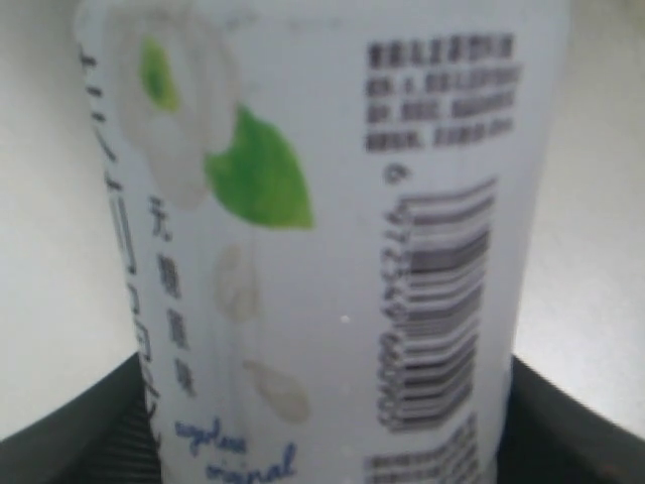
[request] Need to know the nearer one: pixel (595, 295) or pixel (91, 417).
[reply] pixel (91, 417)
[request] Not the pixel distance, the real one: how far is pixel (303, 455) from pixel (543, 207)?
[reply] 84 millimetres
[request] How much is the distance from pixel (91, 417) to pixel (68, 73)?
[reply] 89 millimetres
[request] Could you figure out which of pixel (303, 455) and pixel (68, 73) is farther away?
[reply] pixel (68, 73)
[request] what depth is pixel (543, 207) at
[reply] 117 millimetres
